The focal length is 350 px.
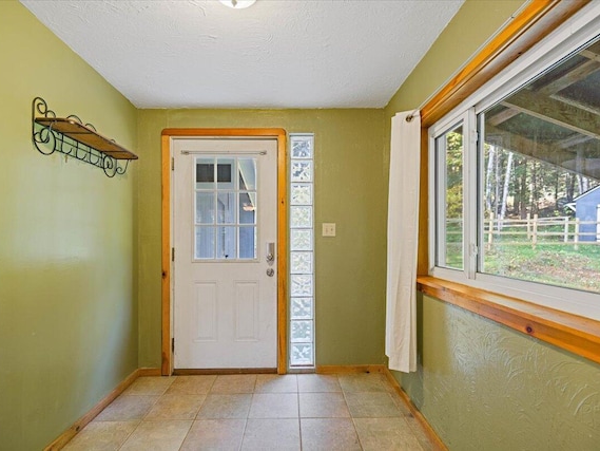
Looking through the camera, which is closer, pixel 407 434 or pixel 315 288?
pixel 407 434

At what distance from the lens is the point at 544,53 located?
4.05 feet

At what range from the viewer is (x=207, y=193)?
9.52ft

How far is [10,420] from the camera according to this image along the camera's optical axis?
1.51 m

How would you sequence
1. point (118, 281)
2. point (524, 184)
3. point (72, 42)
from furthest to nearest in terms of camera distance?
point (118, 281) → point (72, 42) → point (524, 184)

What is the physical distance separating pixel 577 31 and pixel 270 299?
8.00 feet

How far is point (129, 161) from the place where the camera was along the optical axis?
8.94 feet

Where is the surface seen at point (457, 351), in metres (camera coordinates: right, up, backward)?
(0.75, -0.60, -1.71)

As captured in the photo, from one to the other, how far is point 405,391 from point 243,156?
2138 millimetres

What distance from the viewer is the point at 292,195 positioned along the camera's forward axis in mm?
2949

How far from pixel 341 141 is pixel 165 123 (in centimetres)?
147

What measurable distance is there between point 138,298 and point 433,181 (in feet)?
7.94

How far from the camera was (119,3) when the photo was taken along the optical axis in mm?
1561

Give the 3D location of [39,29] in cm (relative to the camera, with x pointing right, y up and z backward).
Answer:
(-128, 96, -169)

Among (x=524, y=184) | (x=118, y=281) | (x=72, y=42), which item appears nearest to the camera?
(x=524, y=184)

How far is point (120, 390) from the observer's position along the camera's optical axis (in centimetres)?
251

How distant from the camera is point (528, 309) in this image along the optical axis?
122 cm

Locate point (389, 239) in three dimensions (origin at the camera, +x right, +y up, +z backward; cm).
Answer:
(57, -9, -226)

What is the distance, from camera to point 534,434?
1.19 m

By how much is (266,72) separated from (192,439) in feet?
7.36

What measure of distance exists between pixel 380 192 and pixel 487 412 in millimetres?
1804

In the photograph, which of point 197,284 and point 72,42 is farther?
point 197,284

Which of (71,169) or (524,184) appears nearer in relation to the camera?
(524,184)
